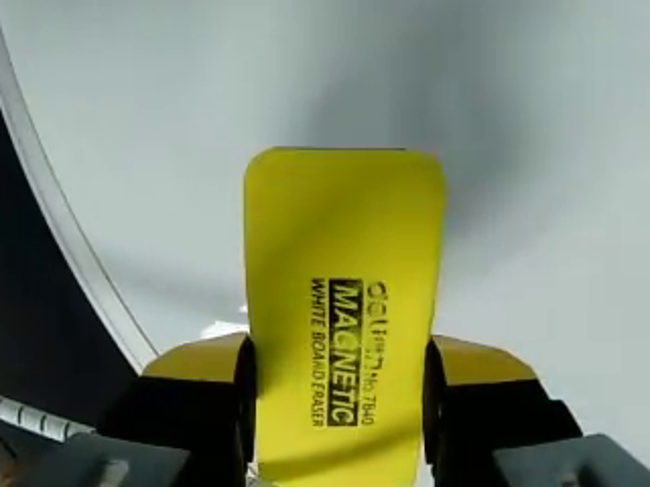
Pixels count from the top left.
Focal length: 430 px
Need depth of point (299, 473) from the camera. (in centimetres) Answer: Around 11 cm.
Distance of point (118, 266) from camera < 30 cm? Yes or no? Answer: Yes
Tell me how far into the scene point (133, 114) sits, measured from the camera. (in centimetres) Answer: Somewhere near 17 cm.
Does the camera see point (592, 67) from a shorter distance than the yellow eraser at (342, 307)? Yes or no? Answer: No
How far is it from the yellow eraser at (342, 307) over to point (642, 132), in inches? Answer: The distance is about 7 in.
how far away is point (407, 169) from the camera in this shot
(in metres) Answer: 0.09 m.
